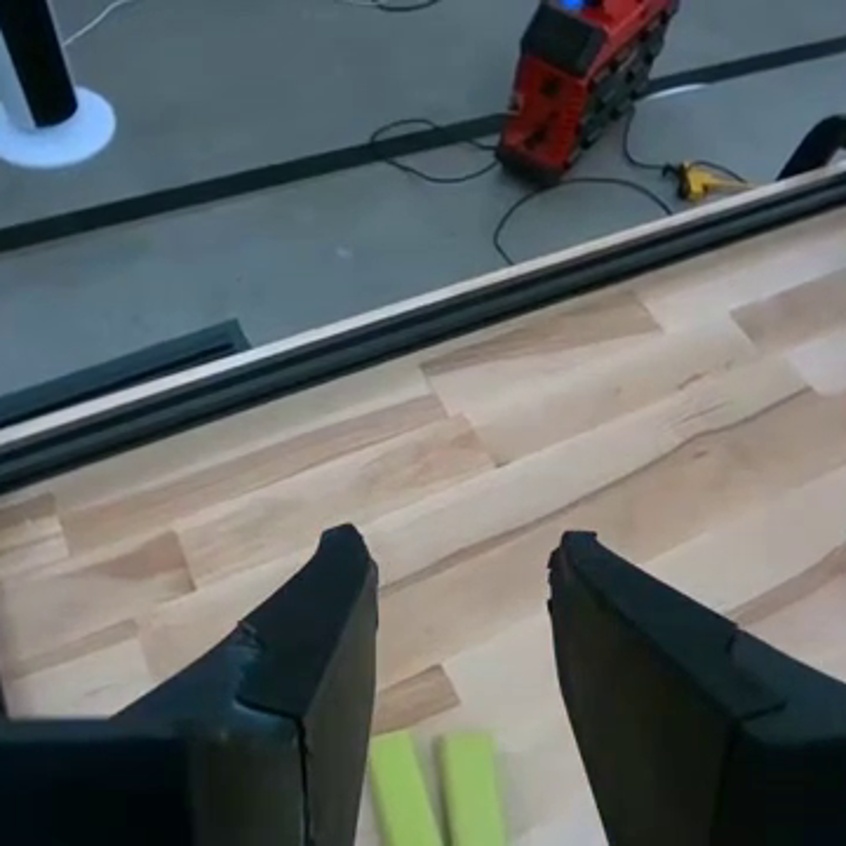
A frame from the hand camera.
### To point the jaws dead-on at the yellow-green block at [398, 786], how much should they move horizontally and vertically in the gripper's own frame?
0.01 m left, 0.22 m down

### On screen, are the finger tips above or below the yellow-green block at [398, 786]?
above

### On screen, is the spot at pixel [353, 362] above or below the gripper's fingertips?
above

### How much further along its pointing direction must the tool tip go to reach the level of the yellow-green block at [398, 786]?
around 0.18 m

